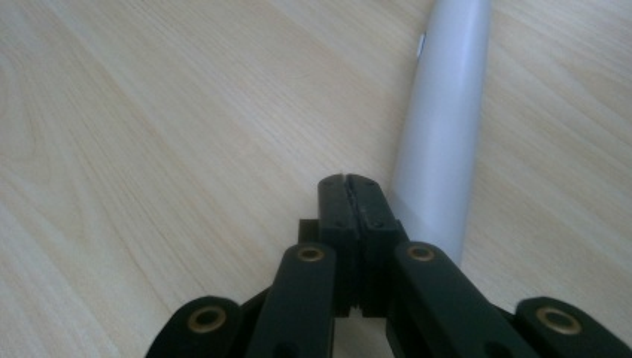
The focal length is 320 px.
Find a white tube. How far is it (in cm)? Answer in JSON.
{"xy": [428, 199], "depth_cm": 9.1}
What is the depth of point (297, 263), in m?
0.07
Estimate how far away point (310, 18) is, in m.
0.15
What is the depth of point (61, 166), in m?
0.13
